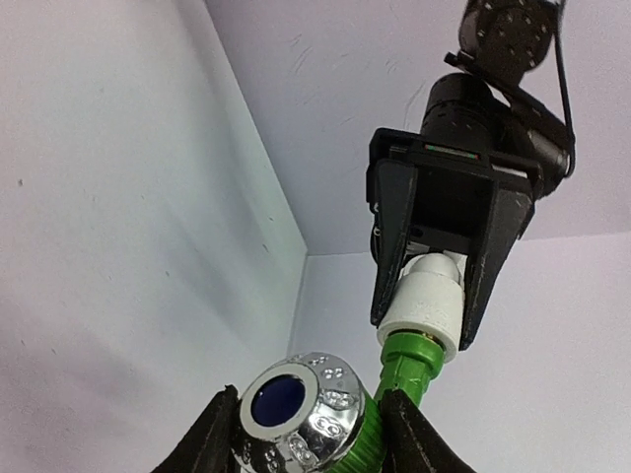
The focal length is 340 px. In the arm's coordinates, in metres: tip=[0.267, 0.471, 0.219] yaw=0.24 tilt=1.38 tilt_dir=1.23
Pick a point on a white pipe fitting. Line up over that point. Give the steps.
White pipe fitting: at (427, 301)
Spot straight below the gripper: (11, 365)
Error right in the image ≈ 0.036 m
Error up in the image ≈ 0.041 m
Image right, in the arm's axes = (cos(yaw), sin(yaw)) = (cos(0.24), sin(0.24)) = (0.971, 0.238)
Image up, in the arm's axes = (-sin(yaw), cos(yaw)) = (-0.238, 0.971)
Move = error right × image right + error up × image up = 0.036 × (0.971, 0.238) + 0.041 × (-0.238, 0.971) = (0.025, 0.048) m
Target = tip + move = (0.267, 0.471) + (0.025, 0.048) = (0.292, 0.519) m
Distance to move = √(0.025² + 0.048²) = 0.054 m
Already lined up (within 0.02 m)? 0.054 ≥ 0.02, so no
